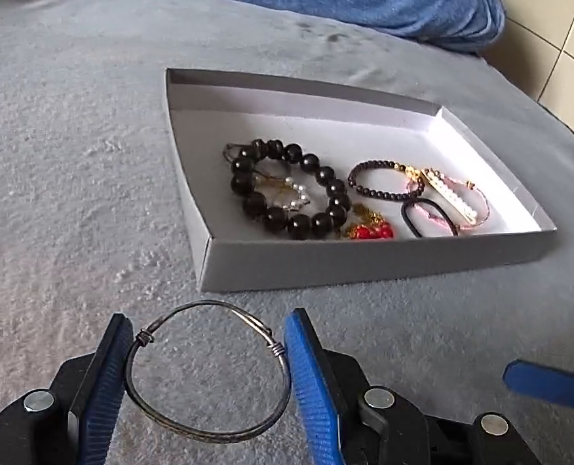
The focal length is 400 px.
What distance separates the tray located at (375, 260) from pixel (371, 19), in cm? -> 89.4 centimetres.
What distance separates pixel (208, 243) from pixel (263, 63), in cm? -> 35.1 centimetres.
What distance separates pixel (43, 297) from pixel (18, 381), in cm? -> 4.3 centimetres.
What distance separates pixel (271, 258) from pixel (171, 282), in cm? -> 5.0 centimetres.
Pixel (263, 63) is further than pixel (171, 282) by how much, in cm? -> 26.4 centimetres.
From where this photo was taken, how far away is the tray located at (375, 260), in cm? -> 20.8 centimetres.
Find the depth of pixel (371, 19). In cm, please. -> 89.6 centimetres.
